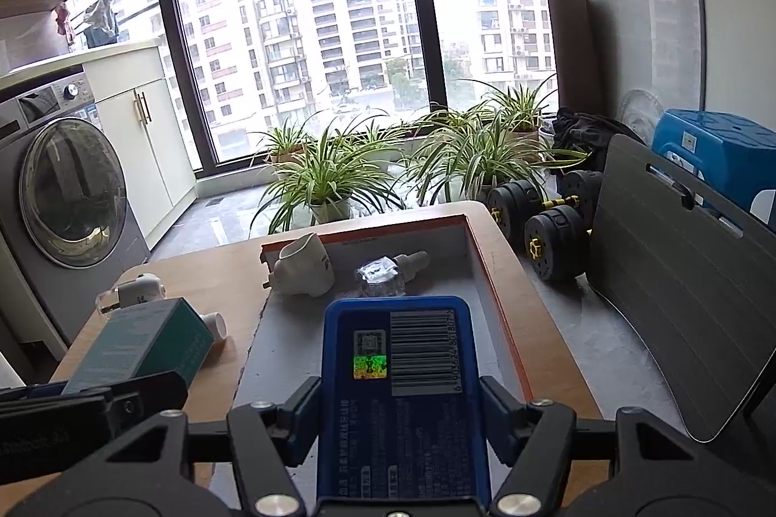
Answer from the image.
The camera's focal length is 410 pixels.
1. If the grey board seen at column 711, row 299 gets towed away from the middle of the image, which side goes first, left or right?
right
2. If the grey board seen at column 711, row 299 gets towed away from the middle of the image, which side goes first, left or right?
right
